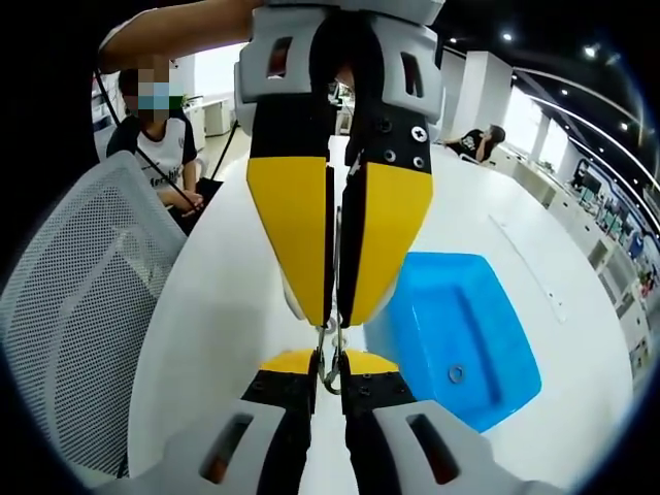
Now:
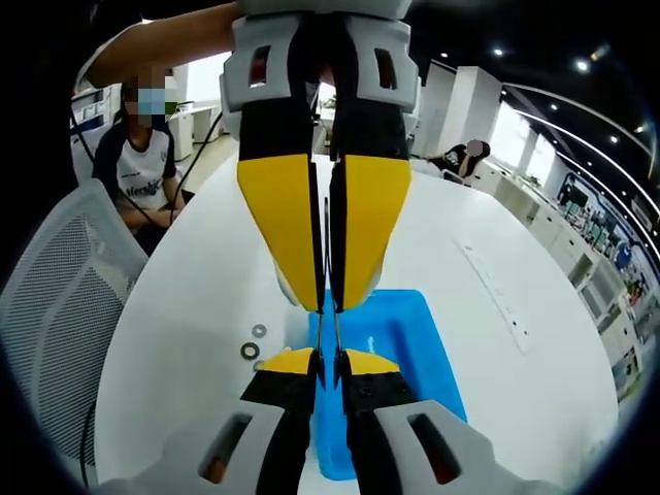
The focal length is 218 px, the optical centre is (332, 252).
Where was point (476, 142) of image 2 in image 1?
[493, 127]
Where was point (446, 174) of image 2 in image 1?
[464, 159]
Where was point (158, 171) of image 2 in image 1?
[177, 158]
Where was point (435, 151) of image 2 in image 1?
[450, 135]
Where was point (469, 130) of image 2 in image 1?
[483, 114]
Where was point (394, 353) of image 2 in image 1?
[461, 316]
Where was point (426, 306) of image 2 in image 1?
[490, 270]
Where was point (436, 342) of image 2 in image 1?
[504, 302]
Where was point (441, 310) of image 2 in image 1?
hidden
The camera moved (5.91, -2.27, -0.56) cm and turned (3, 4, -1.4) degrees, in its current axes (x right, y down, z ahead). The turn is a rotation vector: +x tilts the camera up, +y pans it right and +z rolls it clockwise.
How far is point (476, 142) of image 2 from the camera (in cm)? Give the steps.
Same point in image 1: (493, 127)
Lens distortion: too large to triangulate
Estimated depth ~ 160.3 cm
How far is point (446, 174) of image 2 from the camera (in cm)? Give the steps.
Same point in image 1: (464, 159)
Lens distortion: too large to triangulate
Estimated depth ~ 189.6 cm
